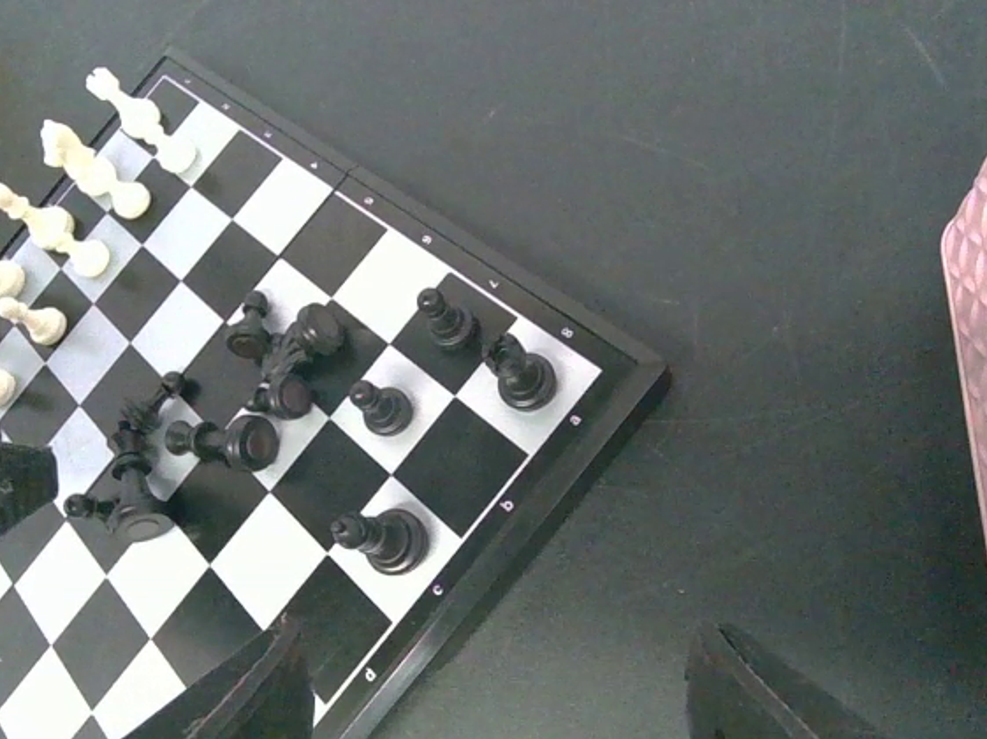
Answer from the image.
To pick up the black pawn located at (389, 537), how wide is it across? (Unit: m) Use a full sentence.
Measured across, the black pawn located at (389, 537) comes to 0.017 m.
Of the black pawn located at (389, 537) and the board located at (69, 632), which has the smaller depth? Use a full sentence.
Comparing how far the black pawn located at (389, 537) and the board located at (69, 632) are from the camera, the nearer is the black pawn.
